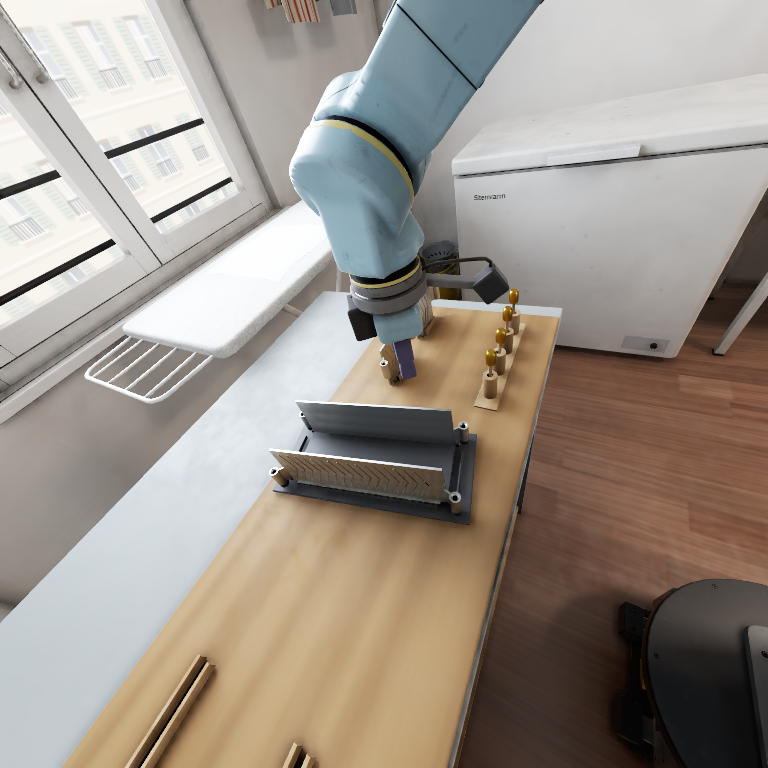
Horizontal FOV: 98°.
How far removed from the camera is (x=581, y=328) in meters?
1.441

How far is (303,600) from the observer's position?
1.070 ft

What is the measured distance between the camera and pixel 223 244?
1.115 meters

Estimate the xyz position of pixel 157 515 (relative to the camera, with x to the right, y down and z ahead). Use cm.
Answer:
(-31.0, 18.0, 45.0)

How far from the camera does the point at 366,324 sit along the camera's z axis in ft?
1.003

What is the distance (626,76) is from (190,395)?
2050mm

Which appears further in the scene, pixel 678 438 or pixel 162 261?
pixel 678 438

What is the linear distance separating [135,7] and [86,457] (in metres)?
4.535

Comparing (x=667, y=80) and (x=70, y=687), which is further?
(x=667, y=80)

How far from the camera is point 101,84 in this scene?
9.645ft

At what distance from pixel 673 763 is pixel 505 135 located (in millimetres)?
1765

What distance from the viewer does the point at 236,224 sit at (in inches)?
45.32

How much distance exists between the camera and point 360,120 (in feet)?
0.645

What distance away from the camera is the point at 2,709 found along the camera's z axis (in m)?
0.331

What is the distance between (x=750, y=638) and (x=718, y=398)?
940 millimetres

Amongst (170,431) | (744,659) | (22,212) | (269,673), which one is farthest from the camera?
(22,212)

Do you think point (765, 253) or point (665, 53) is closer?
point (665, 53)

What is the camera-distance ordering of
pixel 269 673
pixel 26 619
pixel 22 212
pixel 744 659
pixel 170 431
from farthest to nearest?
pixel 22 212
pixel 170 431
pixel 744 659
pixel 26 619
pixel 269 673

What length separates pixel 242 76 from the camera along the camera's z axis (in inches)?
40.69

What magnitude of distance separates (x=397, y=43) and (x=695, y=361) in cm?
178.0

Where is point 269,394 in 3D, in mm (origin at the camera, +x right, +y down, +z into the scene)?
(-199, 18, 572)

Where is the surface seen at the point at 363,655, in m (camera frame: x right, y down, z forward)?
(-0.018, 0.236, 0.286)

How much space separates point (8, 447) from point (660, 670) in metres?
1.436
